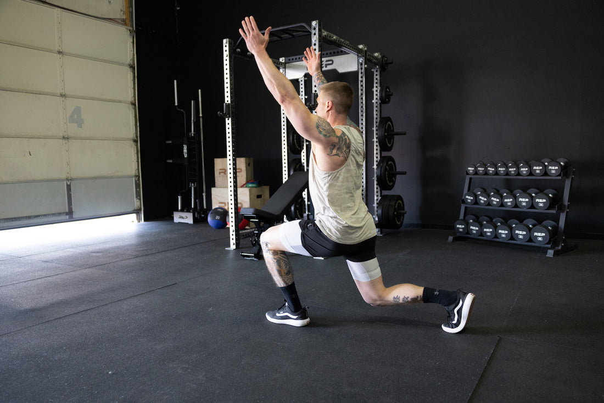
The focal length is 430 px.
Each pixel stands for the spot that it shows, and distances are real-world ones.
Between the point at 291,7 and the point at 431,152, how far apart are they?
9.45 feet

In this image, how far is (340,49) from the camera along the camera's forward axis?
186 inches

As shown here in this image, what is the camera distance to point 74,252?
173 inches

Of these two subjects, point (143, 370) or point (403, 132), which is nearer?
point (143, 370)

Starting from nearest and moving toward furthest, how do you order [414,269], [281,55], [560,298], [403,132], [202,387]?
1. [202,387]
2. [560,298]
3. [414,269]
4. [403,132]
5. [281,55]

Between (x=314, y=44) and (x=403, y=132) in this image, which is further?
(x=403, y=132)

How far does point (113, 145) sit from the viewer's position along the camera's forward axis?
20.5 feet

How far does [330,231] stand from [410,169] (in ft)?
12.1

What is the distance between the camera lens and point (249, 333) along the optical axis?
7.28ft

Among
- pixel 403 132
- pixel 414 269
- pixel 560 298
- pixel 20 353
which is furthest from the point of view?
pixel 403 132

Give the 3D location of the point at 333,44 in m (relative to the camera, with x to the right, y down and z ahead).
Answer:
(0.31, -1.53, 4.20)

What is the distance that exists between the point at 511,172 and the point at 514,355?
9.03ft

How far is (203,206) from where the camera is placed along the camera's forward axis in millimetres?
7000

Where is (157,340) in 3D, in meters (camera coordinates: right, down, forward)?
(-0.72, 0.69, 2.16)

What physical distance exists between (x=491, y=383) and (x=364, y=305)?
3.26ft

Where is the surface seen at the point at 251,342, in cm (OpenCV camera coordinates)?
(-25, 69, 210)

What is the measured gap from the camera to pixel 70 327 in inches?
92.6

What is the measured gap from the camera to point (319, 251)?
2.05 m

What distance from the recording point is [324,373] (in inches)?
70.4

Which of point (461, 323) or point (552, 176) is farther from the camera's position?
point (552, 176)

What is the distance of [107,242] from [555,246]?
182 inches

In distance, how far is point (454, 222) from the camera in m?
4.80

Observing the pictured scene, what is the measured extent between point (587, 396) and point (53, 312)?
2729 mm
